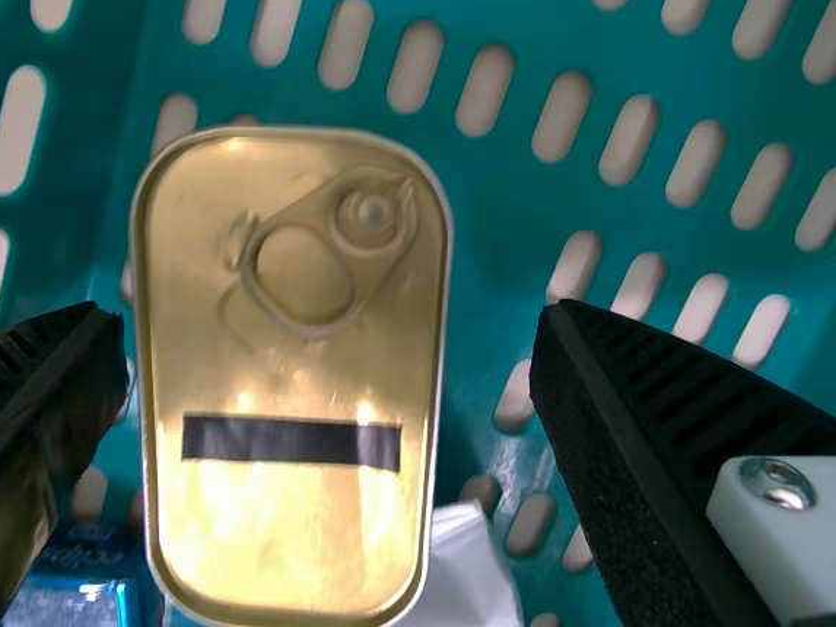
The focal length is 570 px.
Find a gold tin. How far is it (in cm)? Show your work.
Location: (292, 247)
Opposite edges: (140, 376), (439, 376)
Apparent size = 439 - 140 = 299 px
Real size ≈ 5.5 cm
Depth = focal length × real size / apparent size = 570 × 5.5 / 299 = 10.5 cm
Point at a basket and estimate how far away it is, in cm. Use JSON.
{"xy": [613, 95], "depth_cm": 14.0}
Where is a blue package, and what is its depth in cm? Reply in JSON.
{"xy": [88, 579], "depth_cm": 15.2}
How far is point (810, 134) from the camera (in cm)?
14.0
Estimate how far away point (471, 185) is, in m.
0.146
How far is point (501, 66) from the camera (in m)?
0.140
